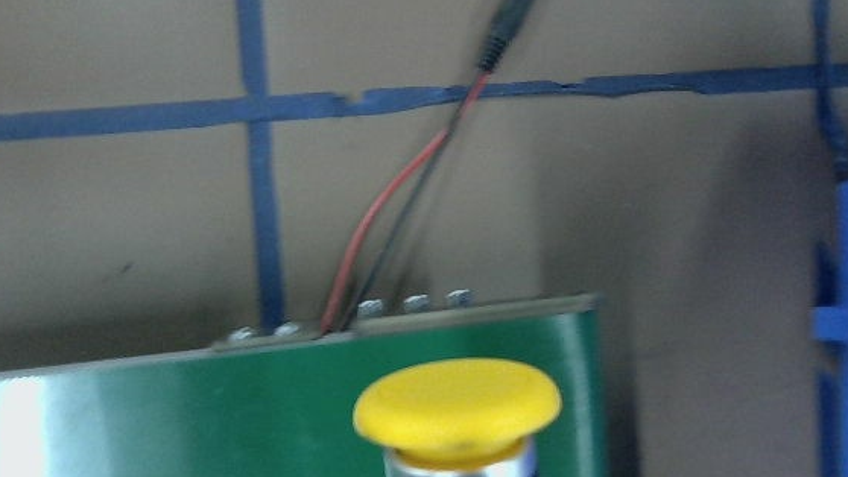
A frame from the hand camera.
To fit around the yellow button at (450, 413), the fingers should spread 4.0 centimeters.
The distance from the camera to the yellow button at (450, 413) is 13.5 centimeters.
